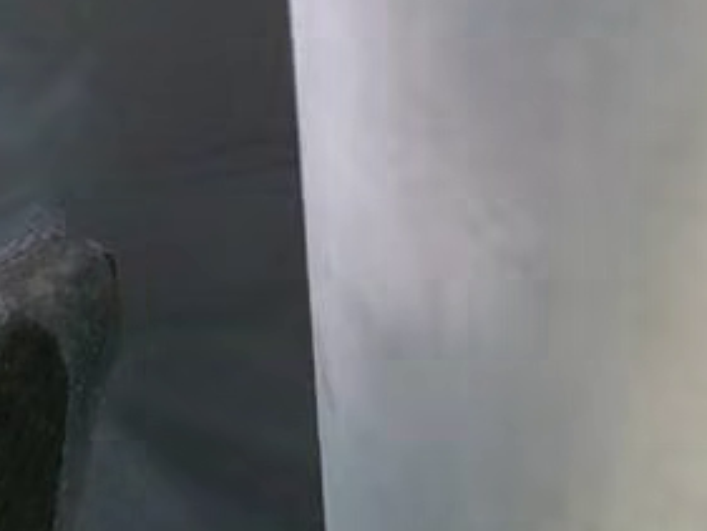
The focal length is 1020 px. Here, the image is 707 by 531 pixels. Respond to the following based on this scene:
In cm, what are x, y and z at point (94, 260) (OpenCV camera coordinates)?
(-2.4, -0.1, 9.2)

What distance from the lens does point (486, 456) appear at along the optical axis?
2.58 inches

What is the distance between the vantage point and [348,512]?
3.11 inches

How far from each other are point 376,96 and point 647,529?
3.4 cm

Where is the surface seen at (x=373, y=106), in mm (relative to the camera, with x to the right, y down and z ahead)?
(1, -9, 57)

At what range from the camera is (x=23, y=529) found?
0.07 metres

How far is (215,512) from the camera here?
0.24 meters

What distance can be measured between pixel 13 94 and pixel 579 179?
1.154ft

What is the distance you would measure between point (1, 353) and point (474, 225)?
1.46 inches

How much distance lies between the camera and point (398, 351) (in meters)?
0.07

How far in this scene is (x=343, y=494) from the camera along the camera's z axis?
0.259ft

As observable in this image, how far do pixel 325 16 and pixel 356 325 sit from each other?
0.81 inches

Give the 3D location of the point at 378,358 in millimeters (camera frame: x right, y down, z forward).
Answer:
(2, 6, 66)

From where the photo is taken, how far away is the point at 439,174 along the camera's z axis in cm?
5.6

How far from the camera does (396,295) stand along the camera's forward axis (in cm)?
6.2

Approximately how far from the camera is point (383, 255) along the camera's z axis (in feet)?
0.20

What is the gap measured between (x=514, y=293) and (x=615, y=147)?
0.034ft

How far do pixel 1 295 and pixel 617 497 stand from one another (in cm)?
4.7
